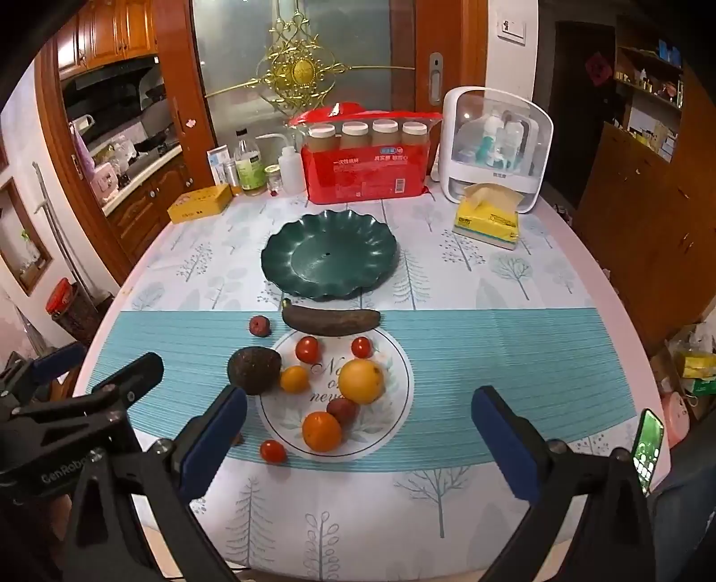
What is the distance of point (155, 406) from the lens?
30.7 cm

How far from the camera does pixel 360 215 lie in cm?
58.3

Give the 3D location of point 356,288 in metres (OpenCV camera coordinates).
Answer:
(-0.004, -0.031, 0.436)

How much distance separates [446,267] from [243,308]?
1.159ft

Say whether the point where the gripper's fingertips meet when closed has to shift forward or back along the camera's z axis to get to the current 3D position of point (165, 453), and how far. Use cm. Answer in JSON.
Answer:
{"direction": "back", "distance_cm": 6.8}

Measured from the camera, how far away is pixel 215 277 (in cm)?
47.5

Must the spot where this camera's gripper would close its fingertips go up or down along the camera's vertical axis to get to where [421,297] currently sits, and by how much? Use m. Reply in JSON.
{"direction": "up", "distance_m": 0.053}

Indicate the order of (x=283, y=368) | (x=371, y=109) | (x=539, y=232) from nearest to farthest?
(x=283, y=368) < (x=539, y=232) < (x=371, y=109)

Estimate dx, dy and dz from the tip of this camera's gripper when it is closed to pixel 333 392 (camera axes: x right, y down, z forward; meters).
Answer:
(-0.033, 0.068, 0.198)

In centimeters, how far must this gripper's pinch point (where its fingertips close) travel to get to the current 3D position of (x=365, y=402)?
18.4

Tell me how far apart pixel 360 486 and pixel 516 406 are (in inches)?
8.57

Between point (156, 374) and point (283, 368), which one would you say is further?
point (283, 368)

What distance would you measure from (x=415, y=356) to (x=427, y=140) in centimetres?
47.0

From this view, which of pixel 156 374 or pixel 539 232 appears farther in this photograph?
pixel 539 232

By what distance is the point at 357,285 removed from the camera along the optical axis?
423 mm

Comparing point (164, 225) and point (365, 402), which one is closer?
point (365, 402)

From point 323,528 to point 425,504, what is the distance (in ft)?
0.370

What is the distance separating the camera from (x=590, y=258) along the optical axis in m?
0.477

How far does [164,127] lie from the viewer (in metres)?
1.511

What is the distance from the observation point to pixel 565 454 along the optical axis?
0.197ft

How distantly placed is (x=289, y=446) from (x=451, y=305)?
0.996 ft

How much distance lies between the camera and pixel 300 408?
0.315m

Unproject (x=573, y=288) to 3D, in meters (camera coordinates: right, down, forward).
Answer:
(0.427, -0.040, 0.421)

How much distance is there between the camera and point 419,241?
51.2 cm

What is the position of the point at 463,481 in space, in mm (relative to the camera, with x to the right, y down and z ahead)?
(117, 194, 247)

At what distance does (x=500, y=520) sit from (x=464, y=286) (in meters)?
0.356

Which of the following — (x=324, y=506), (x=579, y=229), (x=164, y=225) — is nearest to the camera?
(x=324, y=506)
